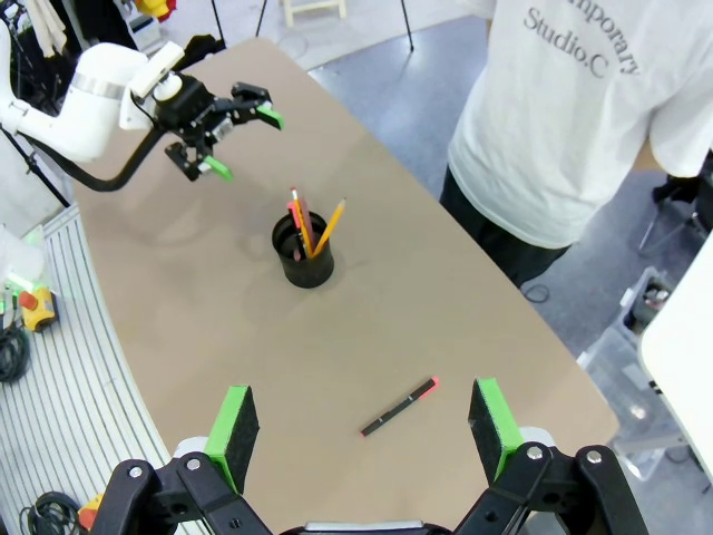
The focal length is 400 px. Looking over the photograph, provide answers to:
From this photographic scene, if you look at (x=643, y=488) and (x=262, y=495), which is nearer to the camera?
(x=262, y=495)

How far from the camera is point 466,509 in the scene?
49.2cm

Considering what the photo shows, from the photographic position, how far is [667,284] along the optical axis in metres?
1.384

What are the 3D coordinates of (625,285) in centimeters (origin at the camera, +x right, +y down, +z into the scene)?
(125.8, 3.6, 160.9)

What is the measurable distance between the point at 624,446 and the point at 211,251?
139.5 cm

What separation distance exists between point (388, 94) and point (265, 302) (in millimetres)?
1886

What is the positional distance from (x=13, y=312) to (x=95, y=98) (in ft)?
2.065

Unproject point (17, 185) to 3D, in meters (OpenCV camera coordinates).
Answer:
(-1.688, -0.460, 1.471)

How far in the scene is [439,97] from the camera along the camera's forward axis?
212.4cm

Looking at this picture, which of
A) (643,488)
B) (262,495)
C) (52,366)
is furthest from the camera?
(643,488)

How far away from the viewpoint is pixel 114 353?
730 millimetres

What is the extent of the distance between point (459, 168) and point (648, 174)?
6.140 feet

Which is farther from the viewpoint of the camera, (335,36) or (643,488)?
(335,36)

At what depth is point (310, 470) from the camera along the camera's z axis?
52.3 cm

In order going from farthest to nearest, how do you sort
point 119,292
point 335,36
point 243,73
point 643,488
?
point 335,36
point 643,488
point 243,73
point 119,292

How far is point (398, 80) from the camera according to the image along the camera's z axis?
219.1cm

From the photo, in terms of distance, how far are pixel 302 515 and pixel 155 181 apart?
0.671 m

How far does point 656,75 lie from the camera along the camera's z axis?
36.2 centimetres

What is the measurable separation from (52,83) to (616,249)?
364.4 cm

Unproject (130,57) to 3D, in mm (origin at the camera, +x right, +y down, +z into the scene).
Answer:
(-312, -305, 441)

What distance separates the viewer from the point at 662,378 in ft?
1.797

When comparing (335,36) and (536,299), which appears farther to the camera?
(335,36)

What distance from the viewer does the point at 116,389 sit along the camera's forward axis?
700 mm
